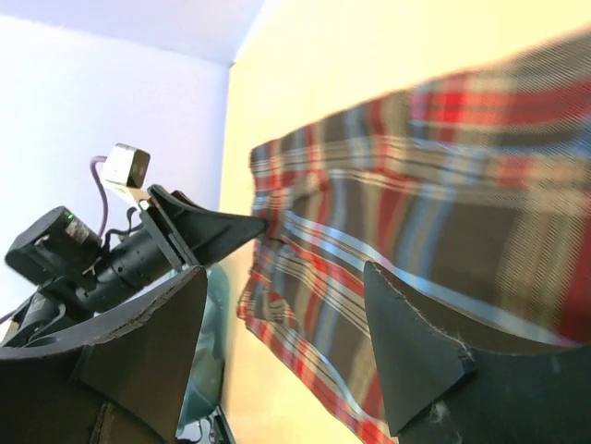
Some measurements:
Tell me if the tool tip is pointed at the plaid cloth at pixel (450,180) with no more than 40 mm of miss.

nope

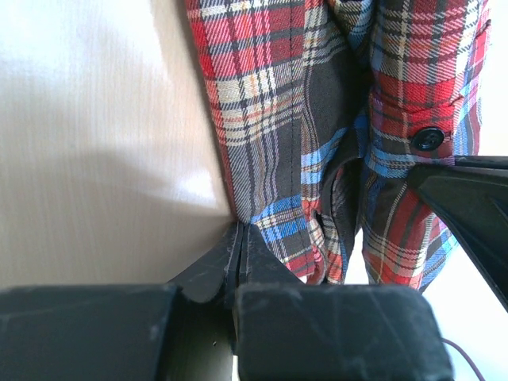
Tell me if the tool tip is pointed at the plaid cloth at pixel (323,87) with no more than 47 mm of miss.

nope

